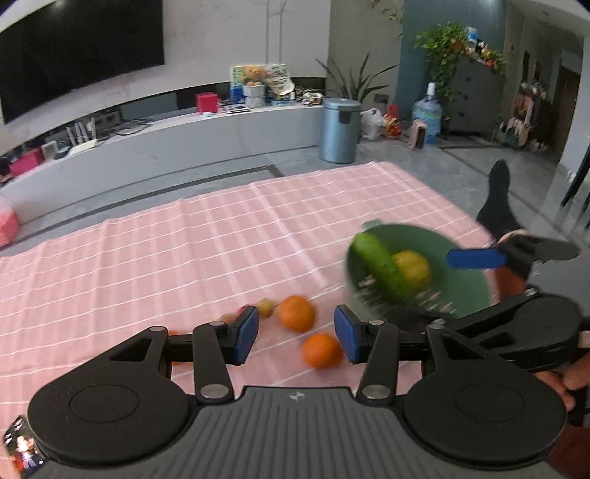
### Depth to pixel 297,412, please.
Its depth is about 5.5 cm.

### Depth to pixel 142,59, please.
Its depth is about 112.5 cm.

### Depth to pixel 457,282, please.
Its depth is about 33.8 cm.

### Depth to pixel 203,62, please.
Its depth is about 138.2 cm.

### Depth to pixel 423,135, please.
Its depth is about 188.4 cm.

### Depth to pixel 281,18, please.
Its depth is about 136.9 cm.

